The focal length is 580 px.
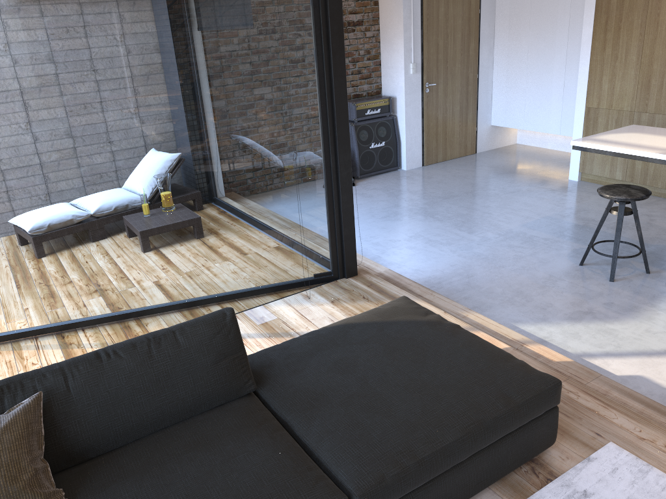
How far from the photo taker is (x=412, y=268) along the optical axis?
4.67 m

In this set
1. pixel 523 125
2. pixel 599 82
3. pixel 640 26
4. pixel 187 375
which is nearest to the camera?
pixel 187 375

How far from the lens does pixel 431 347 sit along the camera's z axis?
249 cm

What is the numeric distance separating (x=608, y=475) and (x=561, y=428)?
11.8 inches

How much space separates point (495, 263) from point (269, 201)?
6.48 feet

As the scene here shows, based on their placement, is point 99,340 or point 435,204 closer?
point 99,340

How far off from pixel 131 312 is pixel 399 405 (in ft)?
7.47

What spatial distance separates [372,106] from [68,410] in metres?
5.88

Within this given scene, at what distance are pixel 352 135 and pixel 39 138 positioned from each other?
4.35m

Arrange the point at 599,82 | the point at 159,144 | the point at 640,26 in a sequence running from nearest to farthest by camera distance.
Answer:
1. the point at 159,144
2. the point at 640,26
3. the point at 599,82

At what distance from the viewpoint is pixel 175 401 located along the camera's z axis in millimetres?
2126

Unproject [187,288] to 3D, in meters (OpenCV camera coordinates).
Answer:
(-0.97, 0.20, 3.85)

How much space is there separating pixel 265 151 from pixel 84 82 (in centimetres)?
110

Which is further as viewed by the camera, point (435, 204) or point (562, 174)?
point (562, 174)

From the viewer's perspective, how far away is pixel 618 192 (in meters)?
4.11

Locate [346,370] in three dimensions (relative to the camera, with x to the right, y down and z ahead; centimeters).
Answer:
(6, 47, 239)

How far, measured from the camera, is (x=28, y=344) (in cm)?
362

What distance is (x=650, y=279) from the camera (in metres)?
4.21

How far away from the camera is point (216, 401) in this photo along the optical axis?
222 centimetres

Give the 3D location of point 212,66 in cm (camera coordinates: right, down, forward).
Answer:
(-71, -113, 340)

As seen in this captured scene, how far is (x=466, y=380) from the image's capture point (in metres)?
2.26

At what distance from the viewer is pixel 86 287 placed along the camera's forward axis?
12.0 feet

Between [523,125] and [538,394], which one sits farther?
[523,125]
